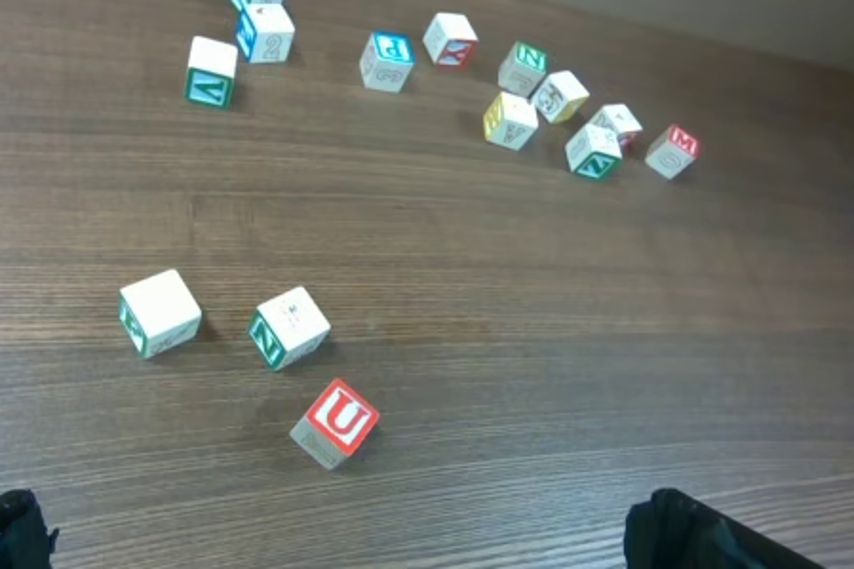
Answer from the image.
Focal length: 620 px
Question: How far must I translate sideways so my jaws align with the green-lettered cube at (290, 324)? A rough figure will do.
Answer: 0.03 m left

Question: Distance from the end of the fingers to the pale wooden letter cube at (508, 122), please. A rough figure will do.
Answer: approximately 0.44 m

Question: Estimate how much forward motion is left before the fingertips come level with the green-lettered cube at (290, 324). A rough figure will do.
Answer: approximately 0.21 m

